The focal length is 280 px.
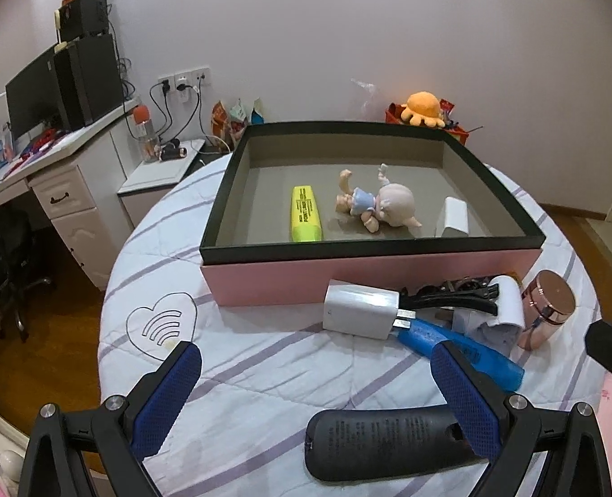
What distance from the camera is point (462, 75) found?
3.205 feet

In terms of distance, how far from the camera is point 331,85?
105.3cm

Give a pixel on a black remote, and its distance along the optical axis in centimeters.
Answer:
(387, 444), 12.2 centimeters

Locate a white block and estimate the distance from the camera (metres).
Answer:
(454, 217), 0.216 metres

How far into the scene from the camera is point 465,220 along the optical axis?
8.37 inches

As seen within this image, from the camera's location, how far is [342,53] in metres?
0.953

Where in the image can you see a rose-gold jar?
(547, 309)

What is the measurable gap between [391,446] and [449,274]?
134mm

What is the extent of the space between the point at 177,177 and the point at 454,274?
39.14 inches

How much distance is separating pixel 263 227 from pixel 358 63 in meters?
1.088

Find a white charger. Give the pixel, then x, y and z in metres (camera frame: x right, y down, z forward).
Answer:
[361, 311], at (0.034, 0.039, 0.168)

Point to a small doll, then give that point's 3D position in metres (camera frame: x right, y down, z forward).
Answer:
(378, 201), at (0.066, -0.044, 0.248)

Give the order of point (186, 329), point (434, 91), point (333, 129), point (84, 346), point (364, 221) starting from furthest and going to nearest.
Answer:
point (434, 91)
point (84, 346)
point (333, 129)
point (364, 221)
point (186, 329)

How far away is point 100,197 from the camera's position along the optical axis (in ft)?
2.645

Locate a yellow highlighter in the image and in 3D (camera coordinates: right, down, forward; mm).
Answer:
(305,214), at (0, -32, 256)

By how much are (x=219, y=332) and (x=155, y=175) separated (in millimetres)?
1013

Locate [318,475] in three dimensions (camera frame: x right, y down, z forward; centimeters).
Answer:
(0.6, 12.2, 11.3)

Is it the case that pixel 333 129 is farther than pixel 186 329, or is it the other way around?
pixel 333 129

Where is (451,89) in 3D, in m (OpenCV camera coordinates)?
(0.681, -0.770, 1.033)

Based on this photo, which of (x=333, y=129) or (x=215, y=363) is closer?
(x=215, y=363)

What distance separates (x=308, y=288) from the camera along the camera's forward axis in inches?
7.68

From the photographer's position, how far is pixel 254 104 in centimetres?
106.3

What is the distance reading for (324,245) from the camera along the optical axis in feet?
0.564
